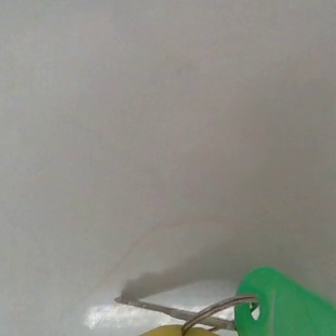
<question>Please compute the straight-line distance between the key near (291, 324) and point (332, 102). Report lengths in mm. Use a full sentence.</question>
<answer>A string stretched from the key near (291, 324) to point (332, 102) would measure 60 mm.</answer>
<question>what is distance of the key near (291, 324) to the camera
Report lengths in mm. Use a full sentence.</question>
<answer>Relative to the camera, the key near (291, 324) sits at a depth of 112 mm.</answer>
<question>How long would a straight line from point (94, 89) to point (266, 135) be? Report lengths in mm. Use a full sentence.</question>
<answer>distance from point (94, 89) to point (266, 135) is roughly 52 mm</answer>
